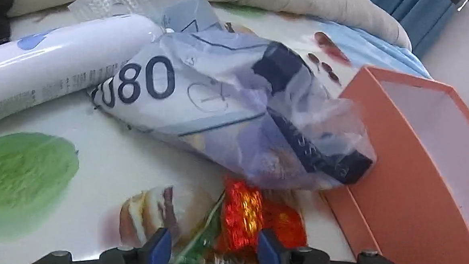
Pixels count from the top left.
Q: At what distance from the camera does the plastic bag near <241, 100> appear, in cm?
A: Somewhere near 19.8 centimeters.
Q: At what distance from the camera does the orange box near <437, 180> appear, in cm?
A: Somewhere near 18.4 centimeters.
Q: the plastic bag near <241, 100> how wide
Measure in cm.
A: roughly 9.4 centimeters
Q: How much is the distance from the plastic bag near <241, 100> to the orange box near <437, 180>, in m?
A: 0.162 meters or so.
